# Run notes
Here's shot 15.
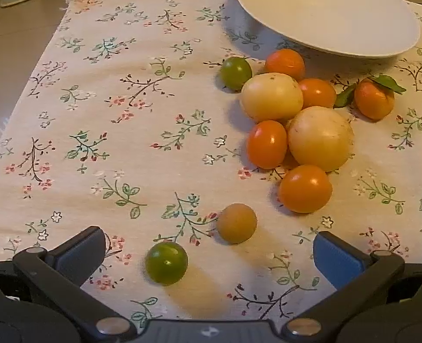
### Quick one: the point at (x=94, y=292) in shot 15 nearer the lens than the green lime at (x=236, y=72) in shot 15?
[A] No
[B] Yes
B

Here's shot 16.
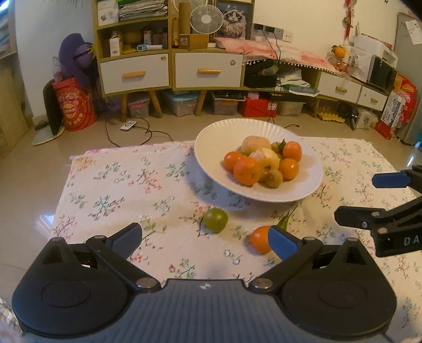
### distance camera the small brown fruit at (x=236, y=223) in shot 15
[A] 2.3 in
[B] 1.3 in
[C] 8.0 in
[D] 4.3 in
C

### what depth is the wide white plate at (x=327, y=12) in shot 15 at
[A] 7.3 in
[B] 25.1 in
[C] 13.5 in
C

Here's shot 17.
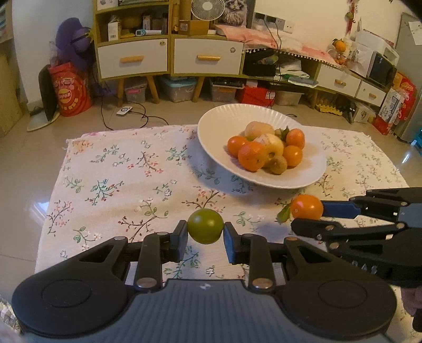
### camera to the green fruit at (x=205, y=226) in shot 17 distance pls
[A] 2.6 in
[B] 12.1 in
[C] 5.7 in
C

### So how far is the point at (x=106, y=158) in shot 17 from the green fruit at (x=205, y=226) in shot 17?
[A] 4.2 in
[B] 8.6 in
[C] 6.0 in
B

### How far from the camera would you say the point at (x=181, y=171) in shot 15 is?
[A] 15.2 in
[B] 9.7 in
B

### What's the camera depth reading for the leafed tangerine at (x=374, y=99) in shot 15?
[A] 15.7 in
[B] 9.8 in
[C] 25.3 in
B

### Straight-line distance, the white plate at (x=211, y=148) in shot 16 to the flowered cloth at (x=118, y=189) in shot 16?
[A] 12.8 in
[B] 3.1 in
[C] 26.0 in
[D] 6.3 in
D

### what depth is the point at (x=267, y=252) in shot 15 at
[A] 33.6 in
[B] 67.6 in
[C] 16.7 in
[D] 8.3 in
D

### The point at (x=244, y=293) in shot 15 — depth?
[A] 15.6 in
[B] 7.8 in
B

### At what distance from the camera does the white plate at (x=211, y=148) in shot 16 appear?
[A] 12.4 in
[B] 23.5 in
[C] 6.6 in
A

